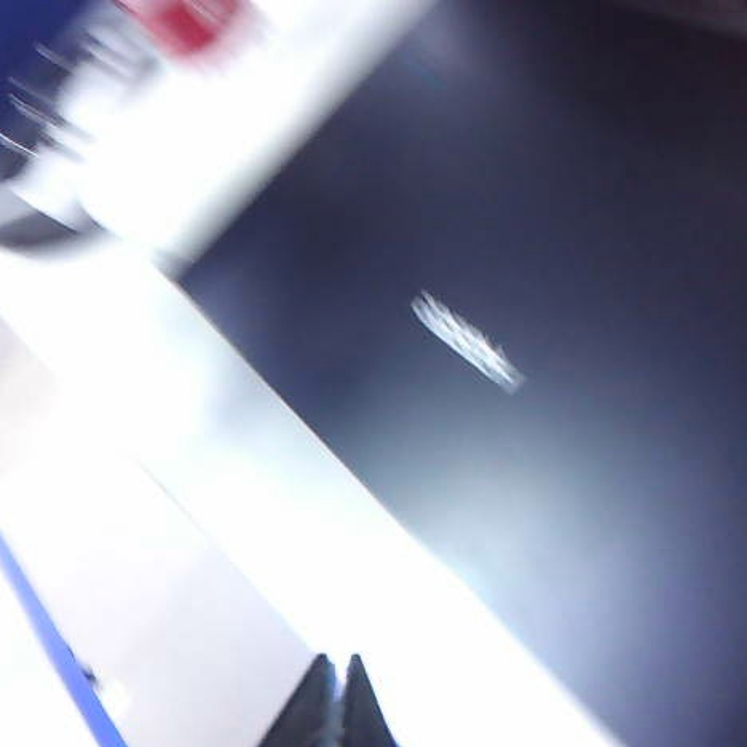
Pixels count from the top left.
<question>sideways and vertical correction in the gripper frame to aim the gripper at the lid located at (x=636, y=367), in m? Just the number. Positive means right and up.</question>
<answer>(0.087, -0.049)</answer>
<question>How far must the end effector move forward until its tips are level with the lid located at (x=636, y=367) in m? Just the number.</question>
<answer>0.162</answer>
